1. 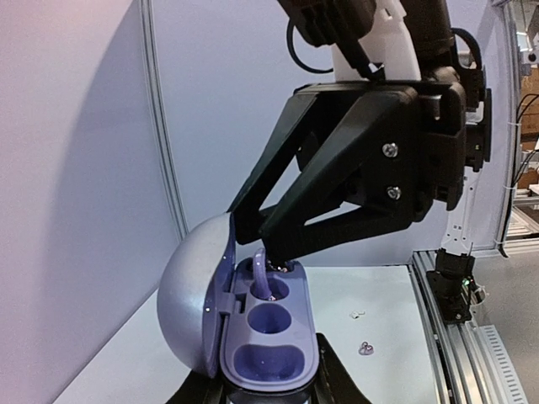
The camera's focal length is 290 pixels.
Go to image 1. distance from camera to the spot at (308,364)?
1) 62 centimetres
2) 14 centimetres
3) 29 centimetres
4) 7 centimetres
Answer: 4)
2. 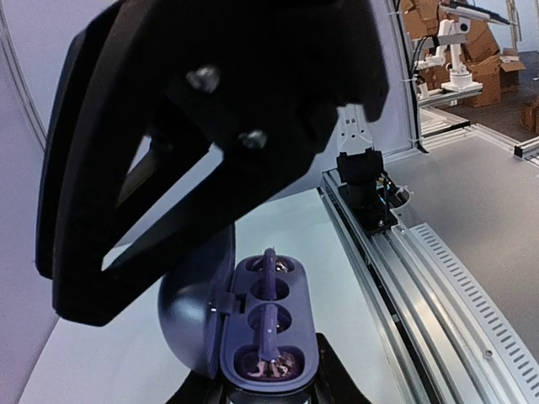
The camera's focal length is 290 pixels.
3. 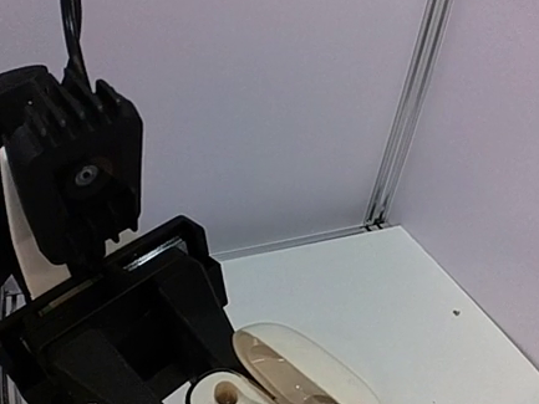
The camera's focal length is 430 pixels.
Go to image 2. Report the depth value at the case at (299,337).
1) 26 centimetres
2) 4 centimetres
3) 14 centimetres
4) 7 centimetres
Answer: 4)
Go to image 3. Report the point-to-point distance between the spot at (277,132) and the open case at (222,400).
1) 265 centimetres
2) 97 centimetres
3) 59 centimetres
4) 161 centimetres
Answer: 3)
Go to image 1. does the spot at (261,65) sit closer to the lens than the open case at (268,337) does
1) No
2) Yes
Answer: 1)
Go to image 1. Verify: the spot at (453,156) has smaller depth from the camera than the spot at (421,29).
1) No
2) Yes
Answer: 2)
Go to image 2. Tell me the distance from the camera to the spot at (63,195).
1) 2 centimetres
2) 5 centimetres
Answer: 2)
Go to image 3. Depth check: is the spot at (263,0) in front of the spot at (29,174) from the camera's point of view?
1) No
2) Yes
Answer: 1)
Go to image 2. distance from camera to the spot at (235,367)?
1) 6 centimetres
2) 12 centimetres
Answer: 1)
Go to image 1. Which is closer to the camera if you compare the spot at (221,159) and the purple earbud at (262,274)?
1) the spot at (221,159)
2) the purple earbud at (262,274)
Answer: 2)
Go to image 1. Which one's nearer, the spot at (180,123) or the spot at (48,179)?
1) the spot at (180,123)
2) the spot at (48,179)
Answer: 2)
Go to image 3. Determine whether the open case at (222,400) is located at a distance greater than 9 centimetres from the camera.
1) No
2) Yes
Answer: 2)
